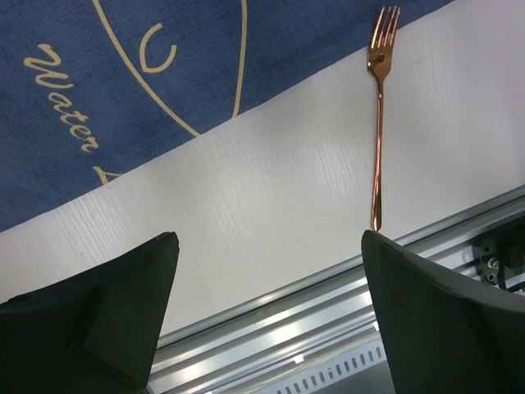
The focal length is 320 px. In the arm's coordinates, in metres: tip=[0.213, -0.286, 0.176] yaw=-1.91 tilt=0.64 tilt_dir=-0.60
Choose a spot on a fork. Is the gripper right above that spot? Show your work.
Fork: at (383, 37)
Where the gripper would land: (237, 175)
Gap right in the picture ~ 0.134 m
Gap up in the picture ~ 0.123 m
Picture right, in the arm's axes = (cos(yaw), sin(yaw)) = (cos(-1.91), sin(-1.91)) = (-0.333, -0.943)
Picture up, in the arm's axes = (-sin(yaw), cos(yaw)) = (0.943, -0.333)
Move = gap right * picture right + gap up * picture up = 0.134 * (-0.333, -0.943) + 0.123 * (0.943, -0.333) = (0.071, -0.167) m
Target = tip + move = (0.213, -0.286) + (0.071, -0.167) = (0.284, -0.453) m
Distance to move = sqrt(0.071**2 + (-0.167)**2) = 0.181 m
Lined up (within 0.02 m)? 0.181 >= 0.02, so no
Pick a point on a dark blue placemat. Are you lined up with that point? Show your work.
Dark blue placemat: at (101, 93)
Where the gripper would land: (237, 175)
Gap right in the picture ~ -0.112 m
Gap up in the picture ~ 0.074 m
Picture right, in the arm's axes = (cos(yaw), sin(yaw)) = (cos(-1.91), sin(-1.91)) = (-0.333, -0.943)
Picture up, in the arm's axes = (-sin(yaw), cos(yaw)) = (0.943, -0.333)
Move = gap right * picture right + gap up * picture up = -0.112 * (-0.333, -0.943) + 0.074 * (0.943, -0.333) = (0.107, 0.081) m
Target = tip + move = (0.213, -0.286) + (0.107, 0.081) = (0.320, -0.205) m
Distance to move = sqrt(0.107**2 + 0.081**2) = 0.134 m
Lined up (within 0.02 m)? 0.134 >= 0.02, so no
